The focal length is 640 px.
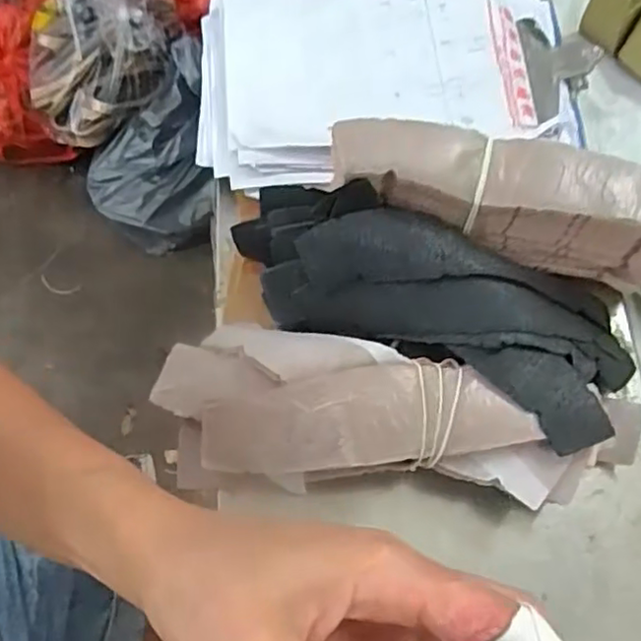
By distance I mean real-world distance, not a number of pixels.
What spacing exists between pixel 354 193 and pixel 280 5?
0.17 meters

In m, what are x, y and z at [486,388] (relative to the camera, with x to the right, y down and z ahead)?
(0.080, 0.034, 0.317)

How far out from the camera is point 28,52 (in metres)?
1.17

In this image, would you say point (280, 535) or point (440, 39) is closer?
point (280, 535)

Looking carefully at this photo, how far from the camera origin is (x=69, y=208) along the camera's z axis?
4.077 feet

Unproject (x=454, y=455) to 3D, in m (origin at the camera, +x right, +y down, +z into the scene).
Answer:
(0.063, 0.065, 0.307)

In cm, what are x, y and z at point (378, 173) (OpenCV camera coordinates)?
(2.7, -6.9, 32.5)

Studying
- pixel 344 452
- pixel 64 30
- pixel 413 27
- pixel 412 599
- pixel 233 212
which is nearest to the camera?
pixel 412 599

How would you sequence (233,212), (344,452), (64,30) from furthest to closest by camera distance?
(64,30)
(233,212)
(344,452)

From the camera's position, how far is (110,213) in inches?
45.70

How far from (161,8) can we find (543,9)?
87.3 cm

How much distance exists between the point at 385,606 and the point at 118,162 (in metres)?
1.13

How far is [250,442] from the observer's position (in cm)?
28.8

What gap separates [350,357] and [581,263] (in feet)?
0.48

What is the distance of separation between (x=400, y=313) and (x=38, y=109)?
1.08 m

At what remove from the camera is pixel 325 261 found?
1.087ft

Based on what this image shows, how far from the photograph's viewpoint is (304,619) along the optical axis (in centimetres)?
17.3

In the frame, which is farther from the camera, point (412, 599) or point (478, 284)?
point (478, 284)

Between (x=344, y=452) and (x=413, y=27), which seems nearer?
(x=344, y=452)

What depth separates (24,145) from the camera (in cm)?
122.9

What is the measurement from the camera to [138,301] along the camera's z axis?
1.14m

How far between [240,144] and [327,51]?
3.39 inches

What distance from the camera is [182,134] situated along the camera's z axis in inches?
46.27
